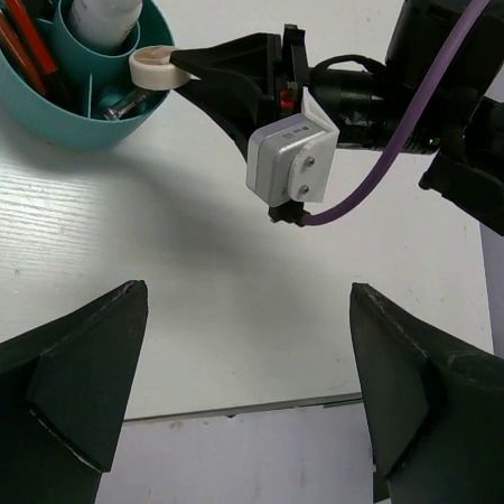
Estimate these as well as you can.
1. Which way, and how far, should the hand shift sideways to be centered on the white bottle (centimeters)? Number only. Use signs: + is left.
10.5
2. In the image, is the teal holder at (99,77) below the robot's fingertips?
no
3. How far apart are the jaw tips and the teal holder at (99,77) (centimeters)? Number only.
29.0
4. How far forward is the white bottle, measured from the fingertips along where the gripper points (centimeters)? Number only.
23.7
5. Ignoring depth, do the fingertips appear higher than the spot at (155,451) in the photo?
yes
